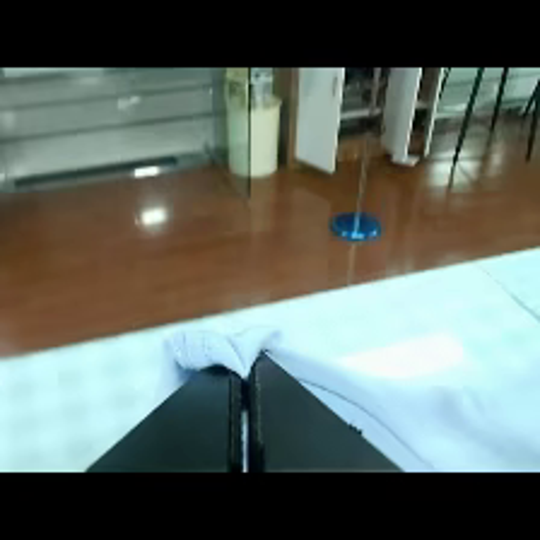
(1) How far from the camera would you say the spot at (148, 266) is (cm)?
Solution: 221.0
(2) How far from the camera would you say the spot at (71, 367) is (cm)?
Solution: 98.2
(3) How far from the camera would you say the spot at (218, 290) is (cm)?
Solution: 207.5
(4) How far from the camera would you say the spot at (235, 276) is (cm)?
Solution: 215.3
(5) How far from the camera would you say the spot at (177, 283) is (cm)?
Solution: 211.4
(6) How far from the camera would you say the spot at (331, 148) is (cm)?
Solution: 260.1
